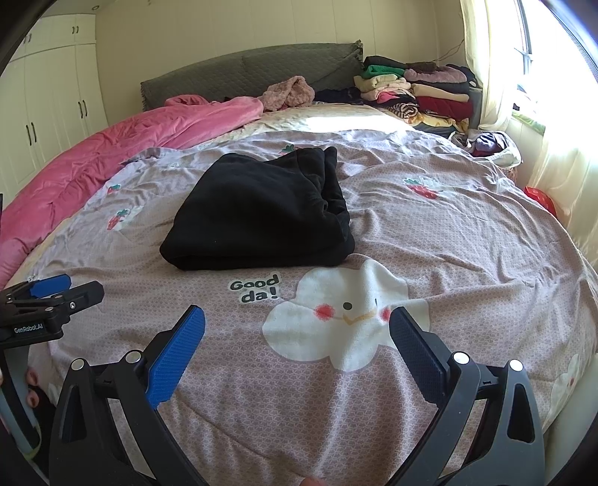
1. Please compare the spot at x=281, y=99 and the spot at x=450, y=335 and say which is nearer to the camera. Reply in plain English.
Should be the spot at x=450, y=335.
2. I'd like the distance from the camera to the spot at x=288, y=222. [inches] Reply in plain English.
About 8.2 inches.
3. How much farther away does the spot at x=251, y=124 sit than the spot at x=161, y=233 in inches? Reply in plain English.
About 28.2 inches.
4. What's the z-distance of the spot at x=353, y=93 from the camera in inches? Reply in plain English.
61.4 inches, roughly.
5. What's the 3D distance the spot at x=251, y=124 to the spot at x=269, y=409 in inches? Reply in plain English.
Roughly 45.7 inches in a straight line.
